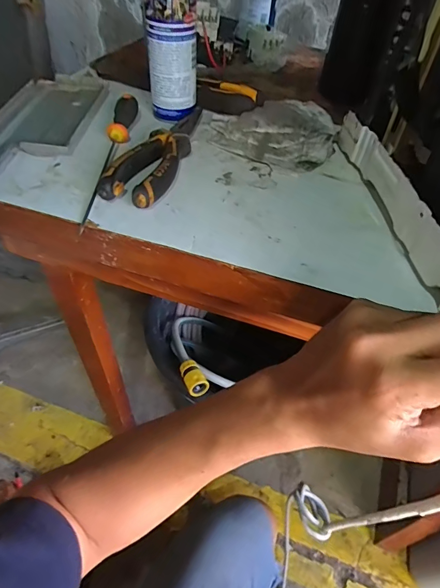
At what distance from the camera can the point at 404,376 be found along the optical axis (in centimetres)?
18.6

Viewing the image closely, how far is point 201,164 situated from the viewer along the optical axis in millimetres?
390

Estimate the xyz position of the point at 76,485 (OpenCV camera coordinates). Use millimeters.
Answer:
(-119, 158, 314)

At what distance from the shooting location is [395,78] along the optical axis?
0.364 metres

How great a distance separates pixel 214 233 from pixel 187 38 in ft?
0.752

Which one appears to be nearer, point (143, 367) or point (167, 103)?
point (167, 103)

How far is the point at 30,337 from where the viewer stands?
1092 millimetres

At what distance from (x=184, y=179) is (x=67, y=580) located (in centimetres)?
33.3

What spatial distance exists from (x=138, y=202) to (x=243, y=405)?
183mm

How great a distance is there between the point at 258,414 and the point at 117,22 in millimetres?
1210

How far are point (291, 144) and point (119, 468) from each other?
35.8cm

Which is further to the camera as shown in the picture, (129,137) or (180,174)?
(129,137)

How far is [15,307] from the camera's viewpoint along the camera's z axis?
3.745 feet

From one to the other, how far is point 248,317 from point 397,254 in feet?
0.508

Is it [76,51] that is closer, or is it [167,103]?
[167,103]

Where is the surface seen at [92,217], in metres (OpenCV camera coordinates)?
(-0.107, -0.064, 0.318)

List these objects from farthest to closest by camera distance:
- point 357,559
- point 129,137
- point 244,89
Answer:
1. point 357,559
2. point 244,89
3. point 129,137

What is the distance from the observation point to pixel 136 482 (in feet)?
0.990

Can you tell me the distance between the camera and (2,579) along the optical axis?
0.228 metres

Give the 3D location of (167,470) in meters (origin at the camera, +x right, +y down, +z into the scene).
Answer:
(-0.040, 0.136, 0.294)

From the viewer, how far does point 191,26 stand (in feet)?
1.260

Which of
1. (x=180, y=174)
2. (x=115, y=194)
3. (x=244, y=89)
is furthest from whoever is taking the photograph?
(x=244, y=89)

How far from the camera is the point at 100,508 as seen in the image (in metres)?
0.309
